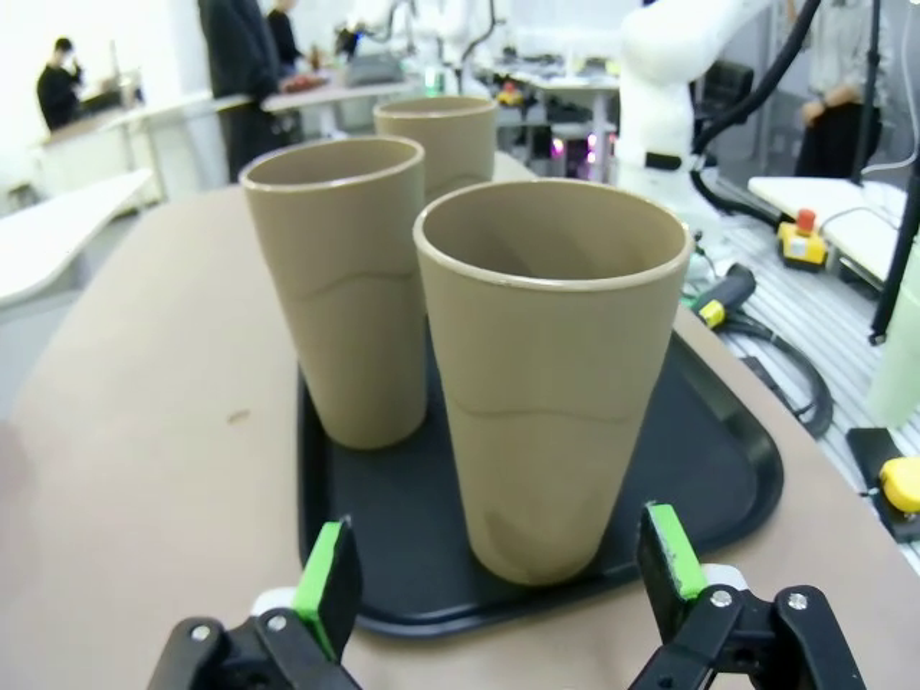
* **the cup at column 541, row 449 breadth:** 7 cm
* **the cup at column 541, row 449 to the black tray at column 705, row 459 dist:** 17 cm
